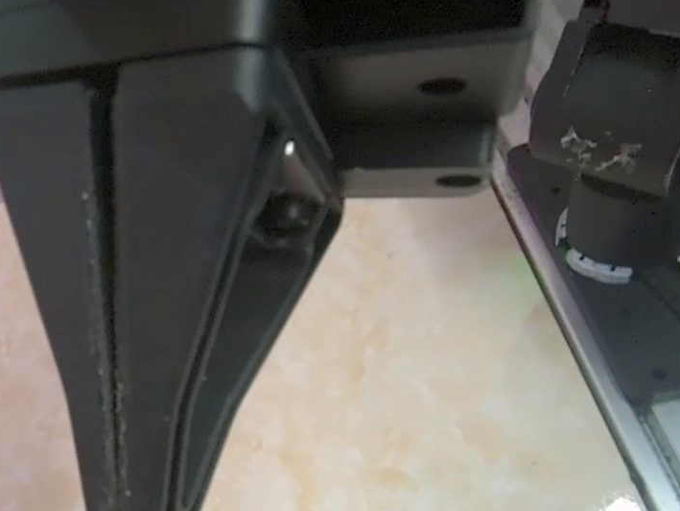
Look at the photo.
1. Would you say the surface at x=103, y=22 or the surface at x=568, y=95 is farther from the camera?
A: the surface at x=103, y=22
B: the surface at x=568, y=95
B
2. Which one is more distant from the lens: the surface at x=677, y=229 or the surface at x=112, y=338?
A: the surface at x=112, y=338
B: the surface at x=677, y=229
B
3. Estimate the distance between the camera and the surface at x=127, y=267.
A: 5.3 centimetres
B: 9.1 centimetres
B
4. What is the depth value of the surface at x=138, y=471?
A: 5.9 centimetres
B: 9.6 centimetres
B
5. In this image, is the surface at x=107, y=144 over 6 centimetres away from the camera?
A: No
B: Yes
B
